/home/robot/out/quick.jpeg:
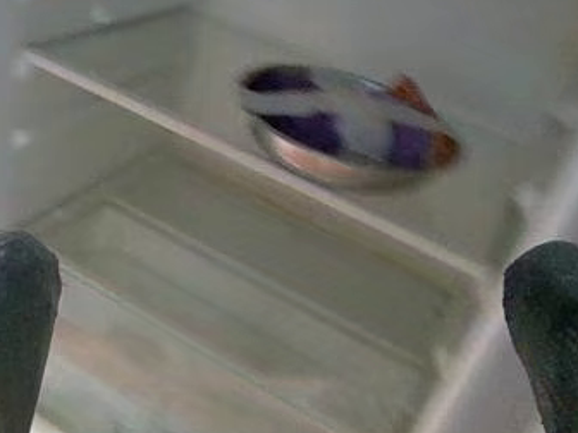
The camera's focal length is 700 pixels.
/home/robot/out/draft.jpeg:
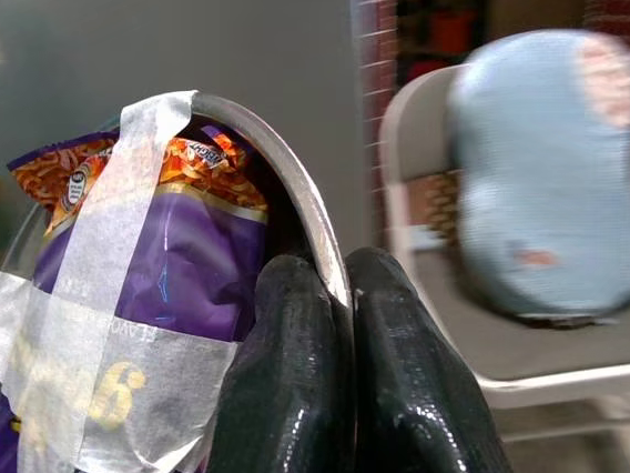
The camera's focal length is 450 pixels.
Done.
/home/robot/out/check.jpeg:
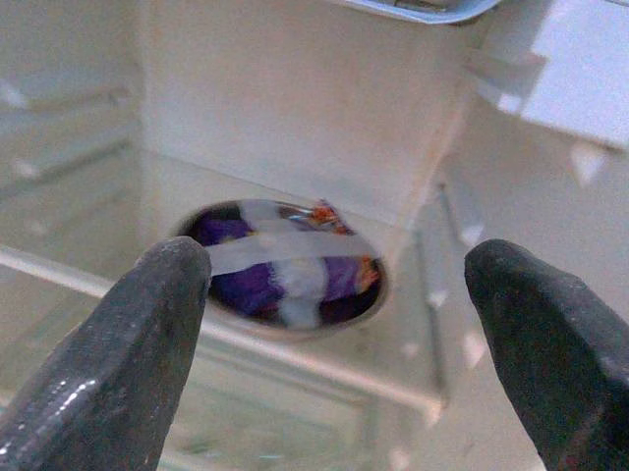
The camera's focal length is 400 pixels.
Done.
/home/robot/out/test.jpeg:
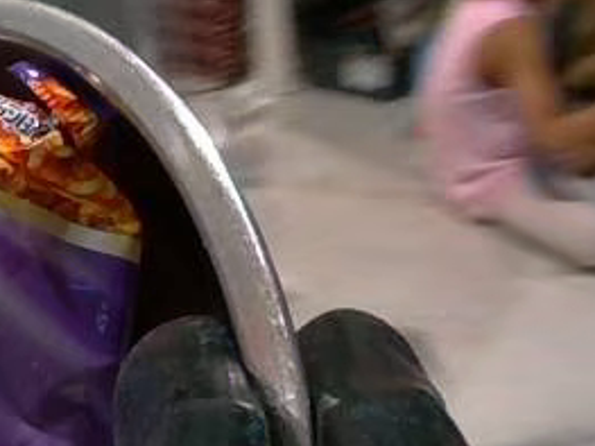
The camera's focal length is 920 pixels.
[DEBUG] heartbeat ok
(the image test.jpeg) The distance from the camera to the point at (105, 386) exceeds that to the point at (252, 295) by 0.9 inches.
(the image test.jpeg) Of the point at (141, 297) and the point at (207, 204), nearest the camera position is the point at (207, 204).
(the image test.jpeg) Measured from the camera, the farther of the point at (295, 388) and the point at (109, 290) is the point at (109, 290).
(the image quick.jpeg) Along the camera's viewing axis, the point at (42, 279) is 3.6 inches out.
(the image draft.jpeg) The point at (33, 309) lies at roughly 5.5 inches from the camera.
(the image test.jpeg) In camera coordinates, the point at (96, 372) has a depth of 4.4 inches.
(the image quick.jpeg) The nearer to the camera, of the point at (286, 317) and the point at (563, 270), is the point at (563, 270).
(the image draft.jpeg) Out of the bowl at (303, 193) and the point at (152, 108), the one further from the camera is the point at (152, 108).
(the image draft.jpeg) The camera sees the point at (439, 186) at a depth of 33.8 inches.
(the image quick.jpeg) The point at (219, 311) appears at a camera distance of 24.0 inches.
